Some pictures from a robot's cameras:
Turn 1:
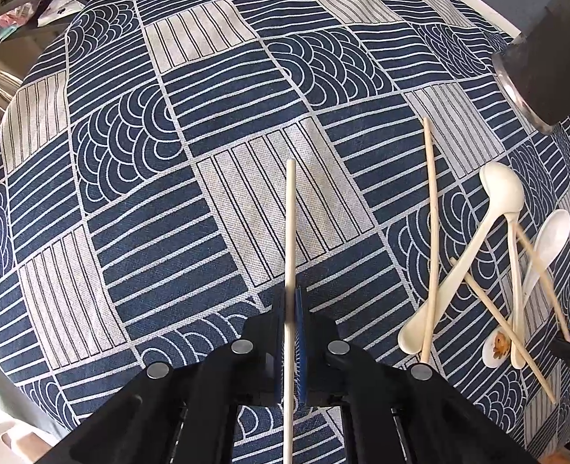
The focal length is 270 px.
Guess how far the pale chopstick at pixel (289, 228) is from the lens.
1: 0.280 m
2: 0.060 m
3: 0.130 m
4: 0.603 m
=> 3: 0.130 m
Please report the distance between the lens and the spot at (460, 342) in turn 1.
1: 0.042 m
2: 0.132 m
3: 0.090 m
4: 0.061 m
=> 2: 0.132 m
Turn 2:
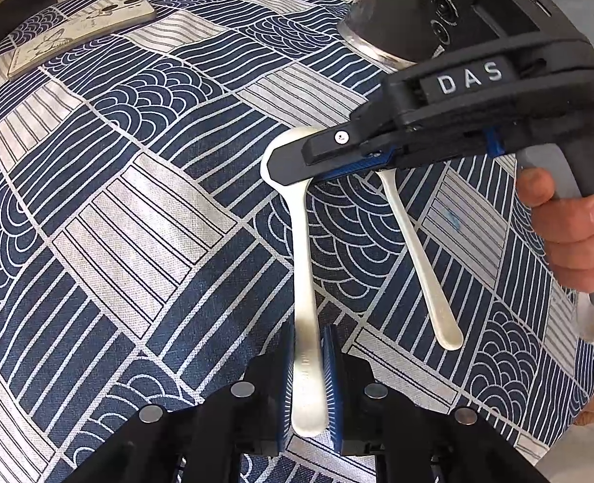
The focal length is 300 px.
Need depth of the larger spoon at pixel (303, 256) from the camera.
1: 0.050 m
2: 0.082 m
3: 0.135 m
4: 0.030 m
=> 3: 0.135 m
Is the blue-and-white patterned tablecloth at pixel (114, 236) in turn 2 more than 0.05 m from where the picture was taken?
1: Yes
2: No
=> 1: Yes
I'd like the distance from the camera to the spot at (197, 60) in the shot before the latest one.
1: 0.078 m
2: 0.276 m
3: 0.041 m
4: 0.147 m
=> 4: 0.147 m
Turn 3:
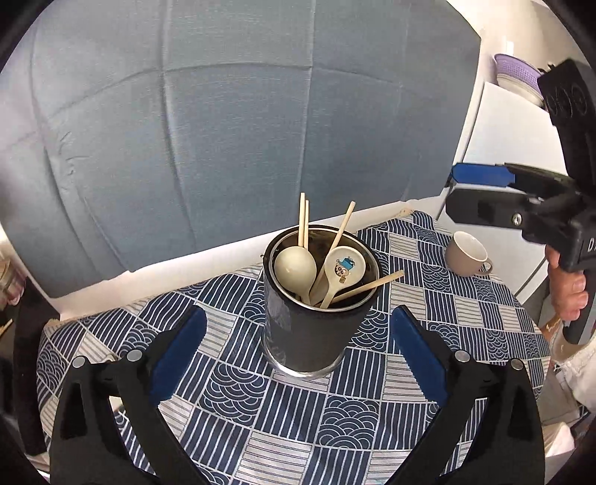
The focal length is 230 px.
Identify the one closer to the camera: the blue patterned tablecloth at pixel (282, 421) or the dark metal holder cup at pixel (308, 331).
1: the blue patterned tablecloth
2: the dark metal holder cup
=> 2: the dark metal holder cup
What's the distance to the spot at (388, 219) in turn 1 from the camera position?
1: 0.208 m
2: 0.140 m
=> 2: 0.140 m
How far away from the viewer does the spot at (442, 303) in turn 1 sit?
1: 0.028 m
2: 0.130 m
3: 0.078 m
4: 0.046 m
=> 2: 0.130 m
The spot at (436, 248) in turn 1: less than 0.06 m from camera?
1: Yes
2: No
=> 2: No
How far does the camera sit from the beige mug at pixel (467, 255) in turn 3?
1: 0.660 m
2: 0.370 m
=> 2: 0.370 m
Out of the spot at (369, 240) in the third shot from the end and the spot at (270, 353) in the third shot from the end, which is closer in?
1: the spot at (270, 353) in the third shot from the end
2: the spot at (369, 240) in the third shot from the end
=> 1: the spot at (270, 353) in the third shot from the end
